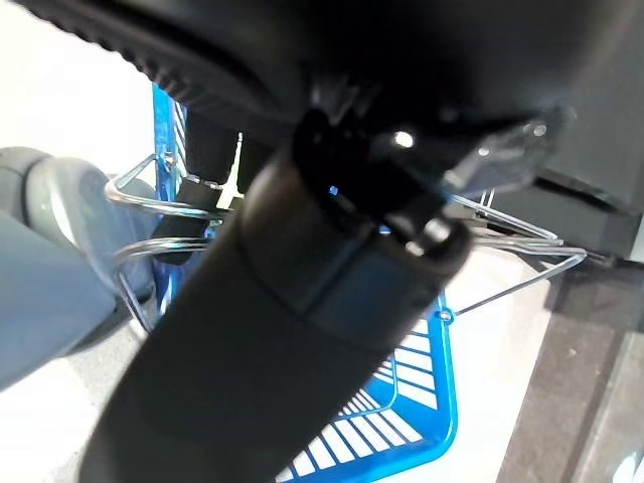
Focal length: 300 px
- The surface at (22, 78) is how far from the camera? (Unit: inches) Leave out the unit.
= 13.6
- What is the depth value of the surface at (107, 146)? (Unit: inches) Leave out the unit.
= 15.0
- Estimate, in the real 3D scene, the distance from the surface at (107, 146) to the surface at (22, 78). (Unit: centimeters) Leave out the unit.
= 11.8
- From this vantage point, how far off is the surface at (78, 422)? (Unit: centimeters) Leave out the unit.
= 42.1
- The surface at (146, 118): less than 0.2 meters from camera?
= no
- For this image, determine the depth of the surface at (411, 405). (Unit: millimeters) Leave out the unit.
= 308
